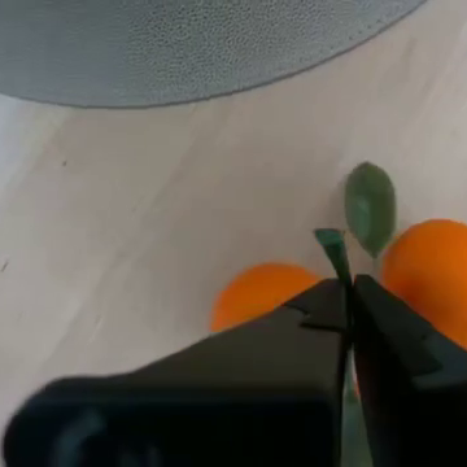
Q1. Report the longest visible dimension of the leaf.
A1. about 0.034 metres

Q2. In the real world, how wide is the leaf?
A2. about 0.018 metres

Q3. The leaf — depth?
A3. about 0.144 metres

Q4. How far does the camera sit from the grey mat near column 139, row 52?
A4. about 0.156 metres

